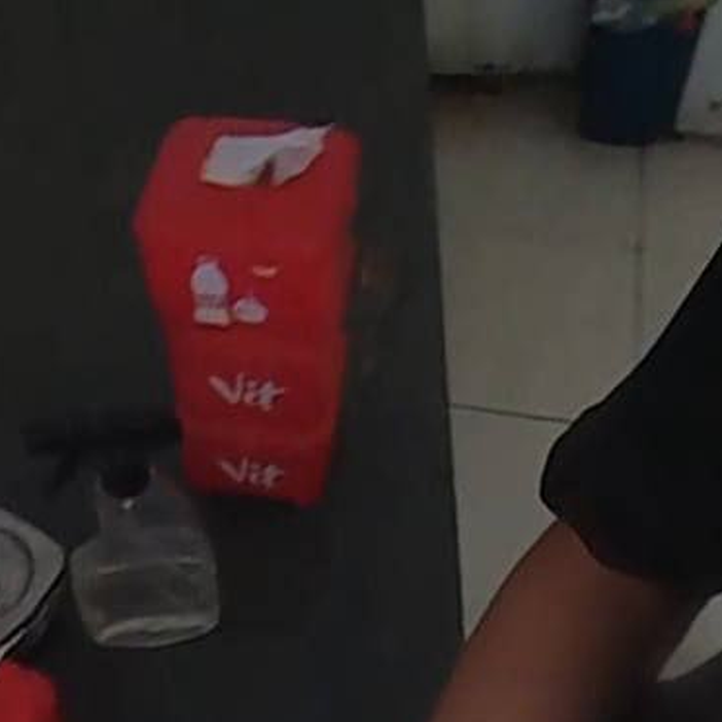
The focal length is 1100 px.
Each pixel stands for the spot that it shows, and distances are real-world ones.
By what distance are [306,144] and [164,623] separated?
340 mm

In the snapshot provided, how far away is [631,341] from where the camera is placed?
214.6 cm

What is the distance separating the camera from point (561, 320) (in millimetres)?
2141

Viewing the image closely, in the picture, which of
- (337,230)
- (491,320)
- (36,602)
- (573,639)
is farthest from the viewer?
(491,320)

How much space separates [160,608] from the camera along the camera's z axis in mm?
750

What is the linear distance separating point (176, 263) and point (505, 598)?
310 mm

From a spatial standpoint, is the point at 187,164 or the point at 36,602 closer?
the point at 187,164

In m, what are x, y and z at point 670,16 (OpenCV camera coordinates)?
(0.596, -0.667, 2.286)

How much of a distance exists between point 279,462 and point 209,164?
0.797ft

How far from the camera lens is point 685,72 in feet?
7.592

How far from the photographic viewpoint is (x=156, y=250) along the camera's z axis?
687 millimetres

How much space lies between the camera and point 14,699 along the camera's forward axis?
632 mm

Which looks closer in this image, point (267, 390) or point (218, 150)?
point (218, 150)

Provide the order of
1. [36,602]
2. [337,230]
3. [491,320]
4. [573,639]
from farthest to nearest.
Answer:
1. [491,320]
2. [36,602]
3. [337,230]
4. [573,639]

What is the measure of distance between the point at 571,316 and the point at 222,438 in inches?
57.48

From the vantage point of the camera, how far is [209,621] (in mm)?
760

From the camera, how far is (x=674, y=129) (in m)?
2.380

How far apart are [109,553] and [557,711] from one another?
14.60 inches

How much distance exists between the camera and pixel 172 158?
684 mm

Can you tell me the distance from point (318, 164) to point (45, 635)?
1.210 feet

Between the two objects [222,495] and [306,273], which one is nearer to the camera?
[306,273]

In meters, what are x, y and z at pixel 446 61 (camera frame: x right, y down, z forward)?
(0.174, -0.625, 2.402)

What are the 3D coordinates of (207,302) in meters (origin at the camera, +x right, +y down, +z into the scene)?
(-0.097, -0.037, 0.697)
